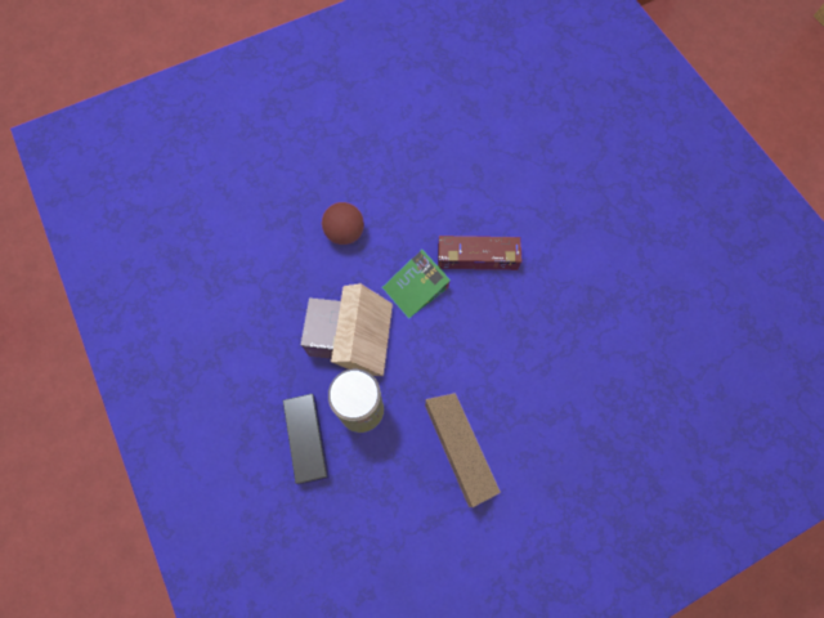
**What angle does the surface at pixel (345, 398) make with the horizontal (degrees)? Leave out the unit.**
0

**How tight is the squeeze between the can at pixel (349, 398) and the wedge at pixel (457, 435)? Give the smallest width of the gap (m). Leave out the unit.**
0.060

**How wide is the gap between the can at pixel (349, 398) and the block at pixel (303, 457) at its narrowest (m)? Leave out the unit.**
0.029

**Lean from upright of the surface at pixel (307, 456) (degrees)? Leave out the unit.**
90

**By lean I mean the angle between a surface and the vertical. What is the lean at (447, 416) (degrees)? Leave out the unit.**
42

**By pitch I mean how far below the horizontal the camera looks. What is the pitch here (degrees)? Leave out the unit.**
71

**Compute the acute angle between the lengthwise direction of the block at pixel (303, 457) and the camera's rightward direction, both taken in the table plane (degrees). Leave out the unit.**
77

